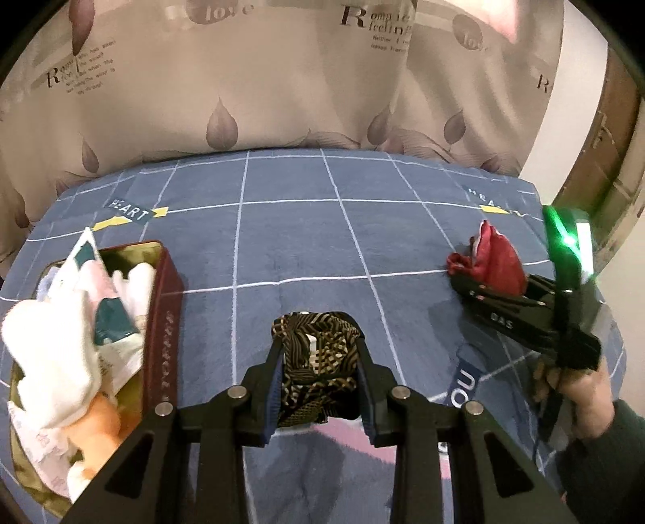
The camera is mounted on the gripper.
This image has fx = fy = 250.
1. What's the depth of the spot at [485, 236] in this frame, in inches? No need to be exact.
around 8 inches
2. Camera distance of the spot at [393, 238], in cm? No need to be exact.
around 27 centimetres
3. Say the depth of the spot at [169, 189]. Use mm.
around 289 millimetres
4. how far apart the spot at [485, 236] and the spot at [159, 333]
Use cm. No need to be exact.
around 30 centimetres
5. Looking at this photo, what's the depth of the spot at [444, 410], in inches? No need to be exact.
around 3 inches
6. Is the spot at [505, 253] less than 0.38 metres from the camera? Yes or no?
yes
